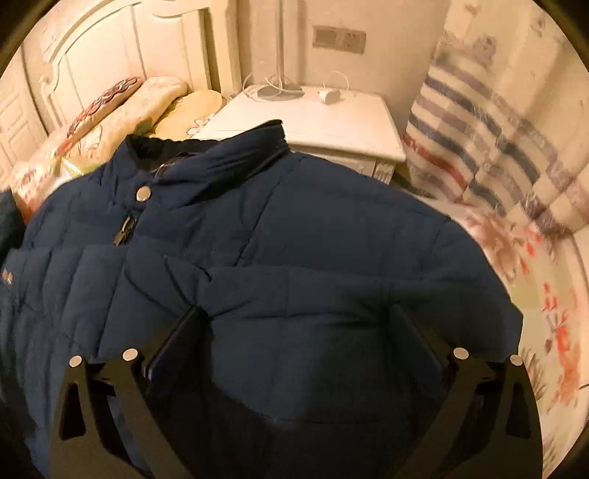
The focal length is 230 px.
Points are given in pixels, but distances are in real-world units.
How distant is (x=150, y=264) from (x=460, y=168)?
63.3 centimetres

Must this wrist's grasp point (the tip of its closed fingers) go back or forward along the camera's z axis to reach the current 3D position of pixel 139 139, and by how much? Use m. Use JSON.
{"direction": "forward", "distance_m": 0.063}

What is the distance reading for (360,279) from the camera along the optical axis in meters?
0.107

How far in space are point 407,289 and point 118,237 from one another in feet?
0.612

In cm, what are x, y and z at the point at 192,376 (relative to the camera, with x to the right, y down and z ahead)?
(-4.7, 6.0, 8.3)

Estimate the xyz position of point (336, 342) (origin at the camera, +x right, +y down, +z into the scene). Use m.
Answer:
(0.018, 0.043, 0.093)

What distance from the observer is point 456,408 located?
0.039 meters

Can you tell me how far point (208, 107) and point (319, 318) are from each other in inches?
29.70

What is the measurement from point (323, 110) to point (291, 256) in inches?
23.05

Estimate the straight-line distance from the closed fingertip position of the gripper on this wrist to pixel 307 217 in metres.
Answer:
0.052

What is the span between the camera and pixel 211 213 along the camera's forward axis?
0.432ft

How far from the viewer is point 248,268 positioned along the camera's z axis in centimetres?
11.2

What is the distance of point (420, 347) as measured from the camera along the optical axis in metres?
0.072

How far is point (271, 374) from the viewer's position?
0.281ft

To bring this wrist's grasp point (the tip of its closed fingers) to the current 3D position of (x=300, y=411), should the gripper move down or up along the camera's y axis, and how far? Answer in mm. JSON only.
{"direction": "down", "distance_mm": 32}

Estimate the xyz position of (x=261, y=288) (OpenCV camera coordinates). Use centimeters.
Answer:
(-1.6, 2.1, 10.6)

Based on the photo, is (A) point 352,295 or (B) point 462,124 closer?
(A) point 352,295

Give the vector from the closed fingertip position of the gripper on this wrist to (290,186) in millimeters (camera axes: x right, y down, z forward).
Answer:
(-5, -73, 14)

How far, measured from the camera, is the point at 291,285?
0.106 metres

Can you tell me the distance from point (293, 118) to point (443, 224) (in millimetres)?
519

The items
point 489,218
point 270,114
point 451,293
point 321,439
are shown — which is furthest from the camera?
point 270,114

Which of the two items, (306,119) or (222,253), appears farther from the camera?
(306,119)

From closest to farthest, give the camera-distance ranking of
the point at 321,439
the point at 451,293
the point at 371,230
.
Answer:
1. the point at 321,439
2. the point at 451,293
3. the point at 371,230

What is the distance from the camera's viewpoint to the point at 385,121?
542 mm

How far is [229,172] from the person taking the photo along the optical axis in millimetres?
140

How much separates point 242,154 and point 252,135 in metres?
0.018

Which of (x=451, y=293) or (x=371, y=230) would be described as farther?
(x=371, y=230)
